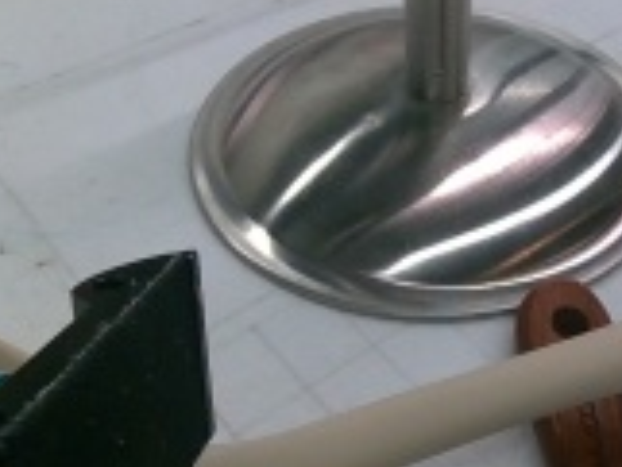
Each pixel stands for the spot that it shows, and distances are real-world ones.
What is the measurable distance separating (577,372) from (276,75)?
0.16 m

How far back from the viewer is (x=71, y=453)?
0.08m

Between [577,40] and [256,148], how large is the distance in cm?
12.5

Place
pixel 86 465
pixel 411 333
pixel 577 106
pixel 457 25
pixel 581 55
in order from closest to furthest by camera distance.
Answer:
pixel 86 465 → pixel 411 333 → pixel 457 25 → pixel 577 106 → pixel 581 55

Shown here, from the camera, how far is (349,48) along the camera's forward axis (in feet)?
0.96

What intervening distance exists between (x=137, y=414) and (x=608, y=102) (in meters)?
0.22

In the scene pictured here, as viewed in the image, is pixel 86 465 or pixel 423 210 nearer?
pixel 86 465

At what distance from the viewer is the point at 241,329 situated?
217mm

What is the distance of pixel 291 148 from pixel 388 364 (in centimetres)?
8.2

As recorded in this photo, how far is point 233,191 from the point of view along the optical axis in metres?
0.25

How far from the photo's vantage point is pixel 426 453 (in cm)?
16.6

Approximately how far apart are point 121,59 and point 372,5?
0.304 ft

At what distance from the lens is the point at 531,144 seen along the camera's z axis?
251 mm

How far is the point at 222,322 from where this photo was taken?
220 mm

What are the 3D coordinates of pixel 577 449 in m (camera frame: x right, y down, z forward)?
(0.056, 0.046, 0.170)

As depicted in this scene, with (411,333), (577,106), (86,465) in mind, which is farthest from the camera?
(577,106)

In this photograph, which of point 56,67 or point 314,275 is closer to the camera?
point 314,275

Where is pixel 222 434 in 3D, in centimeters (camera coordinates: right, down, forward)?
(-1.9, 4.6, 19.6)

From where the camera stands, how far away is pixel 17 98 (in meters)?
0.29

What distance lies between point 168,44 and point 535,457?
200 millimetres

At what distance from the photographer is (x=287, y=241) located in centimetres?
23.3

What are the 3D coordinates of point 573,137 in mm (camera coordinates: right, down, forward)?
(81, -30, 252)

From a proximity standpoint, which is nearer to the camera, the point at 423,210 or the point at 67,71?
the point at 423,210
